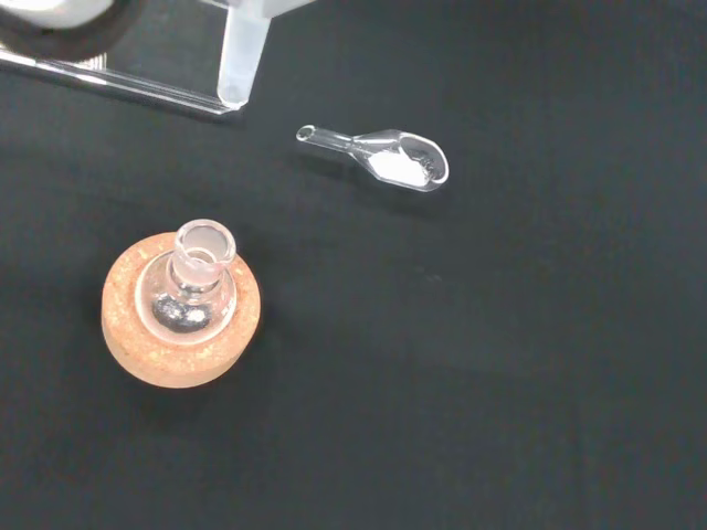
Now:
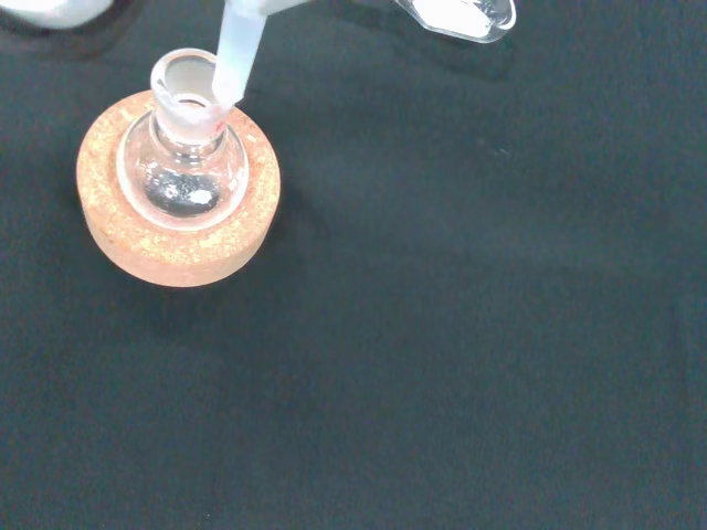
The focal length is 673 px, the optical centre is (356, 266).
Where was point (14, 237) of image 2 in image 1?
[46, 347]
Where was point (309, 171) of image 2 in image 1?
[282, 293]
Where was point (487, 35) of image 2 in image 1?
[426, 186]
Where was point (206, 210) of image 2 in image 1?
[201, 328]
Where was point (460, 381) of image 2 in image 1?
[399, 467]
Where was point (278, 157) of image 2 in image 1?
[259, 285]
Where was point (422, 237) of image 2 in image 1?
[371, 347]
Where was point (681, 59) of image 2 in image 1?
[582, 203]
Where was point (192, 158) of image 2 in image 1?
[195, 290]
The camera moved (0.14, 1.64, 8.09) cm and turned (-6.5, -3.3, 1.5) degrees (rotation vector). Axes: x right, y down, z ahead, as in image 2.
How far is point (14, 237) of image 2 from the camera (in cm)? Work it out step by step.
Same point in image 1: (46, 347)
Lens distortion: small
With the camera's turn undone = (46, 347) rotated by (6.5, 3.3, -1.5) degrees = (95, 277)
Disparity in x = 95 - 14 = 81 px
Pixels from centre = 95 - 356 = -261 px
Depth = (focal length · move right - pixels from centre · move ahead) / disparity = (673 · 0.14 - (-261) · 8.09) / 81 = (94.22 - (-2111.49)) / 81 = 2205.71 / 81 = 27.2 cm
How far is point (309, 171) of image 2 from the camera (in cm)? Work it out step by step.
Same point in image 1: (282, 293)
Lens distortion: small
With the camera's turn undone = (282, 293) rotated by (6.5, 3.3, -1.5) degrees = (321, 218)
Disparity in y = 218 - 171 = 47 px
Pixels from centre = 218 - 266 = -48 px
Depth = (focal length · move down - pixels from centre · move ahead) / disparity = (673 · 1.64 - (-48) · 8.09) / 47 = (1103.72 - (-388.32)) / 47 = 1492.04 / 47 = 31.7 cm
